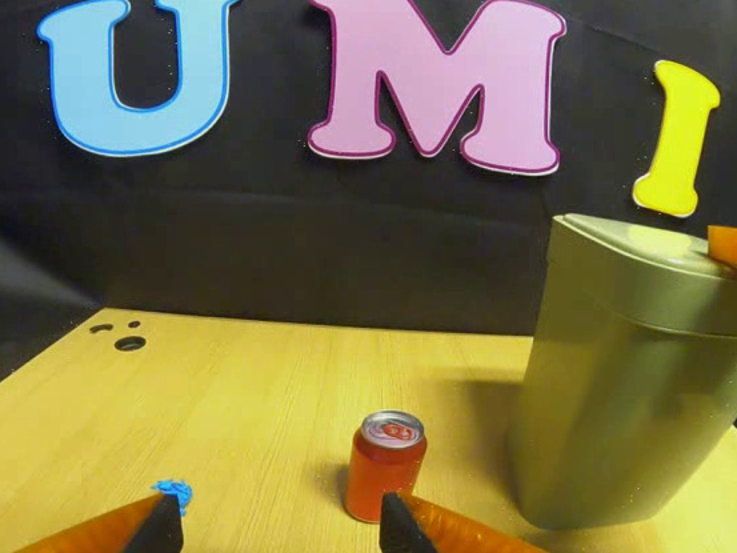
Let me know the depth of the point at (268, 161). Measure in centimeters. Answer: 57.7 cm
Tell me the distance from the camera to the point at (453, 544). Measure in centimeters. Answer: 10.6 cm
closer to camera: the point at (365, 464) or the point at (348, 395)? Answer: the point at (365, 464)
Find the distance between the point at (167, 84) and the camera. Measure in centimeters. Answer: 51.3 cm
How far does the point at (199, 304) lie from the point of view of this shot, in centimeters? Answer: 69.6 cm
What distance is the point at (297, 525) from the camera at, in centimeters? Answer: 31.5 cm
What's the as-the-crow-flies distance from the point at (199, 304) to the point at (297, 525), in centimeters? Answer: 49.2 cm
How much is the distance from the point at (348, 395) to the point at (268, 161), in centimeters? Answer: 38.2 cm
